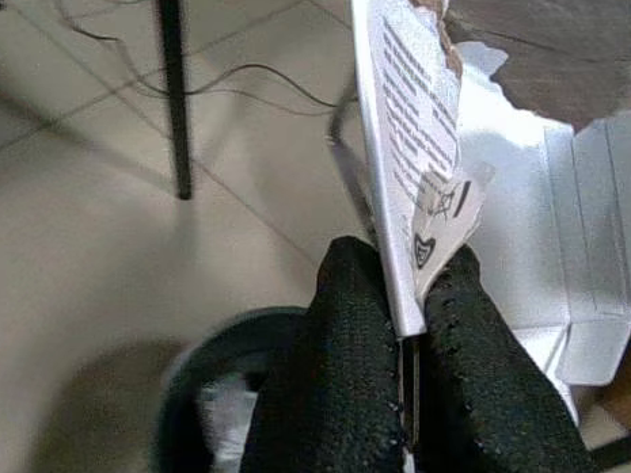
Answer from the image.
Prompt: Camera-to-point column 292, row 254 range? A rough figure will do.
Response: 0.87 m

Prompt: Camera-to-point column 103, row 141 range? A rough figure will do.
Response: 0.92 m

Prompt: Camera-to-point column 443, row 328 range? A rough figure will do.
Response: 0.07 m

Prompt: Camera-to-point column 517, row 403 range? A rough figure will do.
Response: 0.06 m

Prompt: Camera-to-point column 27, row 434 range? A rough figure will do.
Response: 0.69 m

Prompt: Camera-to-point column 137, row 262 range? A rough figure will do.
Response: 0.83 m

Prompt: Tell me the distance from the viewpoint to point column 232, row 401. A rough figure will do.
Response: 0.60 m

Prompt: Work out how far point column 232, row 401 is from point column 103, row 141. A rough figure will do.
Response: 0.53 m

